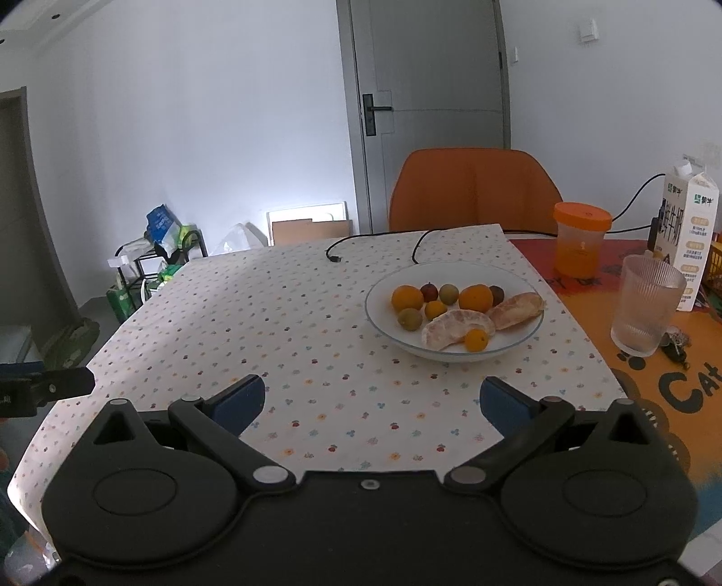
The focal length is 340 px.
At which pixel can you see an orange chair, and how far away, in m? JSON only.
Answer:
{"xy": [474, 189], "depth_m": 0.847}

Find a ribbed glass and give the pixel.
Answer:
(646,307)

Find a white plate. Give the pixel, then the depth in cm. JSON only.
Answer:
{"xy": [500, 279], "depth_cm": 42.8}

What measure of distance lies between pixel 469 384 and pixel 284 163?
1.76 m

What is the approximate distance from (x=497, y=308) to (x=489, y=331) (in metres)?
0.04

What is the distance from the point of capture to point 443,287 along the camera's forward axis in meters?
0.43

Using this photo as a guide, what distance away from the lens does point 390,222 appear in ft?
2.64

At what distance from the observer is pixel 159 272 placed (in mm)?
1728

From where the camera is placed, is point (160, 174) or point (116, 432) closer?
point (116, 432)

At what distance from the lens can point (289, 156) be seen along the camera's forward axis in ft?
5.65

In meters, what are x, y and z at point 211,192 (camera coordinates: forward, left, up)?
(1.808, 0.971, 0.640)

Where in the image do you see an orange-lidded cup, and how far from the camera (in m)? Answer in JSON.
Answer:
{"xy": [580, 244], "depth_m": 0.449}

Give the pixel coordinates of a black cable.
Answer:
(367, 234)

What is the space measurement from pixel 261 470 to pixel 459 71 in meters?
1.95

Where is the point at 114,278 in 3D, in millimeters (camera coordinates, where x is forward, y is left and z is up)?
(2068, 2014, 152)

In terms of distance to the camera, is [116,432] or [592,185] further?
[592,185]

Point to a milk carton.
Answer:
[686, 226]

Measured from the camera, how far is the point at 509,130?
160.9 cm

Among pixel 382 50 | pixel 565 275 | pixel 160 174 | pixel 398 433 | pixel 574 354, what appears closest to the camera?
pixel 398 433

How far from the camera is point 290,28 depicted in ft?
4.43

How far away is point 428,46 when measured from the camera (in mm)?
1398

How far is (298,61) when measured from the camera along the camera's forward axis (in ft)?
4.78

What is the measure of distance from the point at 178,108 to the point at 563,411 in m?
2.22
